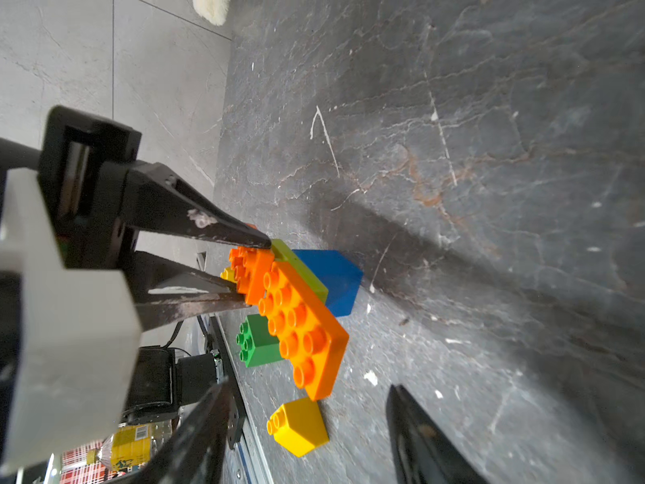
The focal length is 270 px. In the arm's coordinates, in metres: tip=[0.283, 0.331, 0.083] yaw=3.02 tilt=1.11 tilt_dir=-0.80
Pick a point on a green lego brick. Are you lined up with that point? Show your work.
Green lego brick: pixel (259, 345)
Going straight down, the gripper lands at: (437, 365)
Offset right in the image ≈ -0.146 m
Offset up in the image ≈ -0.013 m, ignoring height (the point only appears above the landing spot because of the viewpoint)
Image right, in the arm's axes = (cos(yaw), sin(yaw)) = (cos(3.02), sin(3.02)) = (-0.993, 0.121)
Image up, in the arm's axes = (-sin(yaw), cos(yaw)) = (-0.121, -0.993)
Move = offset right × image right + offset up × image up = -0.146 × (-0.993, 0.121) + (-0.013) × (-0.121, -0.993) = (0.147, -0.005) m
Goal = tip + move = (0.283, 0.331) + (0.147, -0.005) = (0.430, 0.326) m
Length of the move = √(0.147² + (-0.005)²) = 0.147 m
Lined up (within 0.02 m)? 0.147 ≥ 0.02, so no
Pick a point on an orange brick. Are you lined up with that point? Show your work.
Orange brick: pixel (313, 336)
Going straight down, the gripper lands at: (437, 365)
Offset right in the image ≈ -0.017 m
Offset up in the image ≈ 0.016 m
Image right, in the arm's axes = (cos(yaw), sin(yaw)) = (cos(3.02), sin(3.02)) = (-0.993, 0.121)
Image up, in the arm's axes = (-sin(yaw), cos(yaw)) = (-0.121, -0.993)
Move = offset right × image right + offset up × image up = -0.017 × (-0.993, 0.121) + 0.016 × (-0.121, -0.993) = (0.015, -0.018) m
Goal = tip + move = (0.283, 0.331) + (0.015, -0.018) = (0.298, 0.313) m
Length of the move = √(0.015² + (-0.018)²) = 0.023 m
Lined up (within 0.02 m)? 0.023 ≥ 0.02, so no
